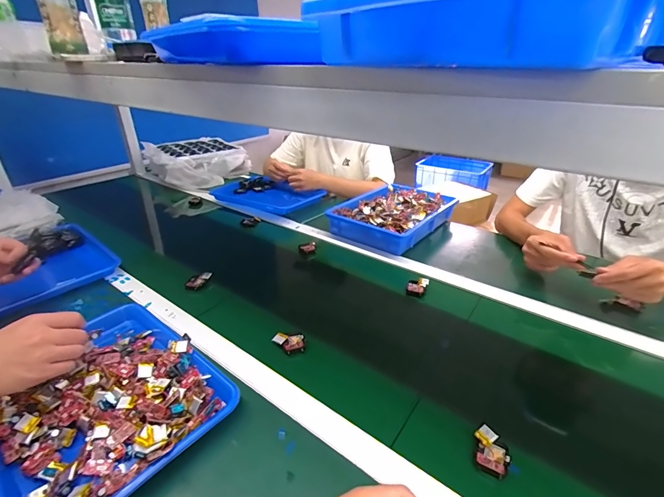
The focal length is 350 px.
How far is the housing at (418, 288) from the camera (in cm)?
73.0
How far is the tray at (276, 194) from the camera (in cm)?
121.7
